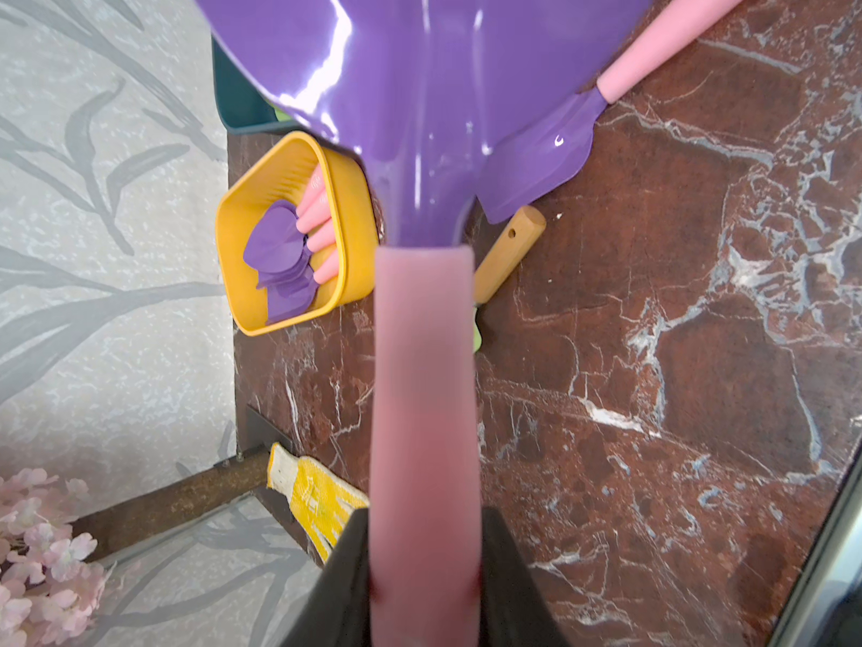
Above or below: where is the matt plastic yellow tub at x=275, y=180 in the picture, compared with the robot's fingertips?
above
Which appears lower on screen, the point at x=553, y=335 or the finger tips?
the finger tips
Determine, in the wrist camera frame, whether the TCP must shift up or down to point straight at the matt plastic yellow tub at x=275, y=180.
up
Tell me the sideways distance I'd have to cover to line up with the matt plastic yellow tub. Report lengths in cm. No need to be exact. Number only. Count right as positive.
-17
